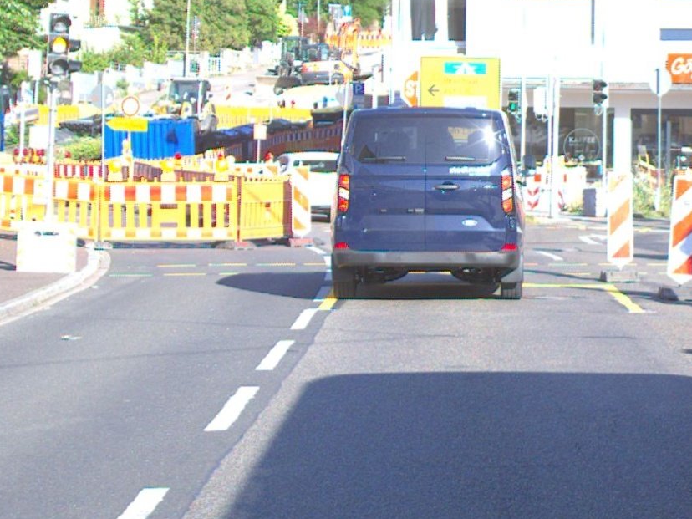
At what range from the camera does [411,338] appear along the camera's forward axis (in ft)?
76.6

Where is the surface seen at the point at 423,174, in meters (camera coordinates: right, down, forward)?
(0.77, -0.84, 28.49)

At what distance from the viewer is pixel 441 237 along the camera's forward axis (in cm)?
2848

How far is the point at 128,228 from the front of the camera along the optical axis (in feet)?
148

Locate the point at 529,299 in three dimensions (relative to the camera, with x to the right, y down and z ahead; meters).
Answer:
(1.85, 0.40, 28.92)

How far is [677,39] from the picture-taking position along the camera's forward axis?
78.2m

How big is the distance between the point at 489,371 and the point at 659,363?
53.2 inches

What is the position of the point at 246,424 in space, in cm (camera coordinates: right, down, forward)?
(-57, 93, 1634)

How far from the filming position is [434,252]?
93.3 feet

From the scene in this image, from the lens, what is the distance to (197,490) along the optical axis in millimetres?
13016

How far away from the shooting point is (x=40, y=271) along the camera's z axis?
34.0 meters

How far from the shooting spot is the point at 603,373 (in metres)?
19.8

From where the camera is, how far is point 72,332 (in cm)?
2456
